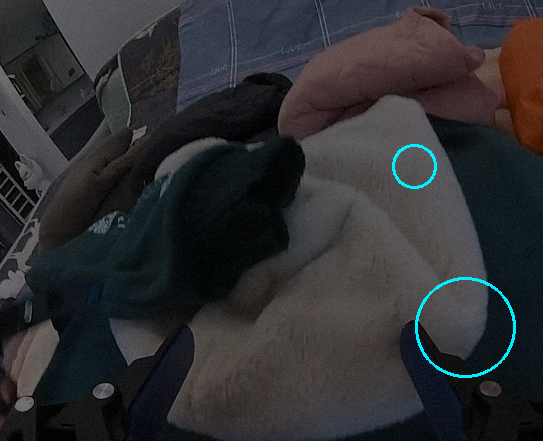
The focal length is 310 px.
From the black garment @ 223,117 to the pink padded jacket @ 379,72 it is 194 mm.
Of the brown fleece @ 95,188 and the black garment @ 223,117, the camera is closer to the black garment.
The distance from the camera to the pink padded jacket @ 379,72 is 237 mm.
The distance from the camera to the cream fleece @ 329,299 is 127 mm.
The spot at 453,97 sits 226 mm from the camera.
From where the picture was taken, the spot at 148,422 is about 67 mm away.
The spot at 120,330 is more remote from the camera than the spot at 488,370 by 66 mm.
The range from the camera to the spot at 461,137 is 193 mm.
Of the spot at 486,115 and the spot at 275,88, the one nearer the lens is the spot at 486,115.
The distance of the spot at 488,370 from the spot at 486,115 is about 211 mm.
